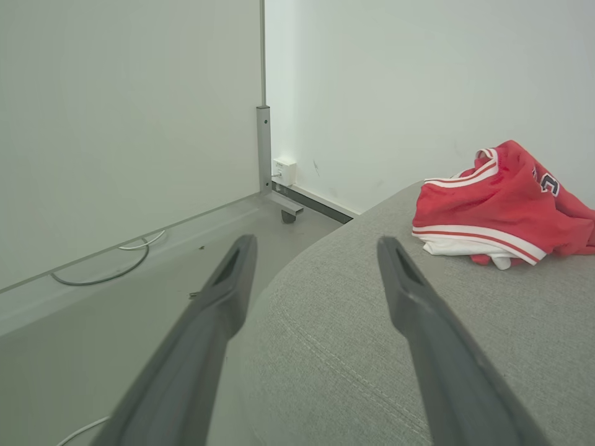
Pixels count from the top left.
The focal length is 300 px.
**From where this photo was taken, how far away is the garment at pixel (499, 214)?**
31.7 centimeters

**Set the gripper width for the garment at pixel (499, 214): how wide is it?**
18.7 centimeters

